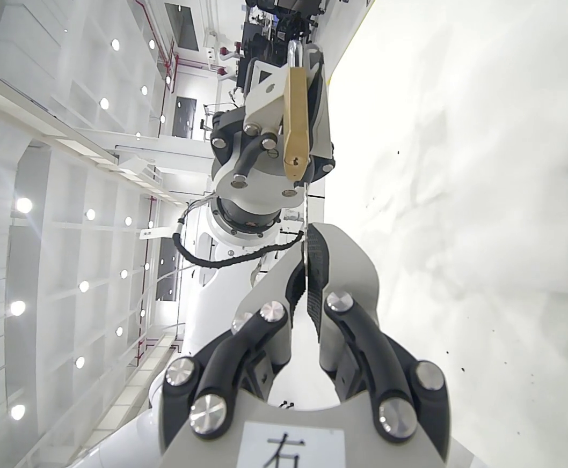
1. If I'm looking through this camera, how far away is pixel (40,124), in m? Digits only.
3.210
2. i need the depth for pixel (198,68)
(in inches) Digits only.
256.3
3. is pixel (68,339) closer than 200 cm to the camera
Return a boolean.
false
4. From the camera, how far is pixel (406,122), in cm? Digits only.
31.3
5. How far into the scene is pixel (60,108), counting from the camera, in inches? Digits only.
145.4
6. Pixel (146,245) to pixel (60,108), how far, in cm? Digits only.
363.2
